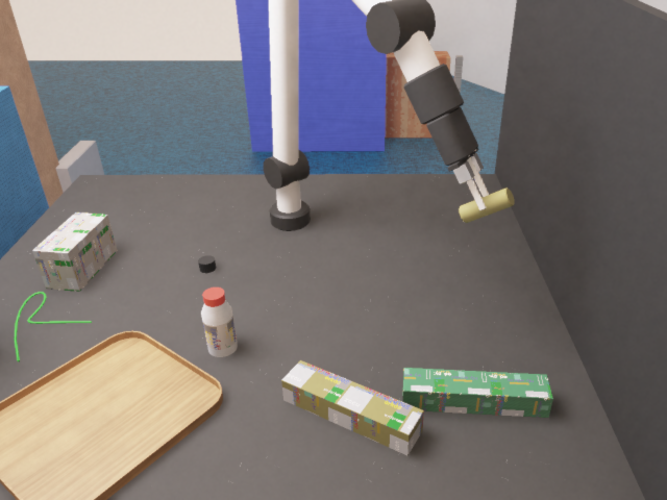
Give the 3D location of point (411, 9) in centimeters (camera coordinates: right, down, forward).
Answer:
(9.9, -30.6, 74.1)

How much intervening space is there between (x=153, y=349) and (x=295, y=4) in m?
0.599

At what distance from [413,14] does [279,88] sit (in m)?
0.367

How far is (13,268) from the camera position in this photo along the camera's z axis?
1121 mm

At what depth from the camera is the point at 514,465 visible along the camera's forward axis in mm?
708

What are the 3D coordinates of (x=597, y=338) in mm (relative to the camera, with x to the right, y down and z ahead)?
(368, 123, 794)

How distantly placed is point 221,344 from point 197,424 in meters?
0.135

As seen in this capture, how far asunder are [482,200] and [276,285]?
417 mm

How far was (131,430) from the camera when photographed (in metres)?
0.779

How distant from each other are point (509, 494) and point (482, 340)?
0.893 feet

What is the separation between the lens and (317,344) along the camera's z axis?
2.987 feet

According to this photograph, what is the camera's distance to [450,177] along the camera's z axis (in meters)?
1.399

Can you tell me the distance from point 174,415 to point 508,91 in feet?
3.165

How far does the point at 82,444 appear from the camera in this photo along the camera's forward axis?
30.09 inches

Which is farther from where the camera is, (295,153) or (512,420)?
(295,153)

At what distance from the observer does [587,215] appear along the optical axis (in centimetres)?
83.0

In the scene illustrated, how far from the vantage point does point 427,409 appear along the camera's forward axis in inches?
30.86

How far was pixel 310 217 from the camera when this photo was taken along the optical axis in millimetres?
1227

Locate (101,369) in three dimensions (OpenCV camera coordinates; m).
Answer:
(-0.336, 0.174, 0.879)
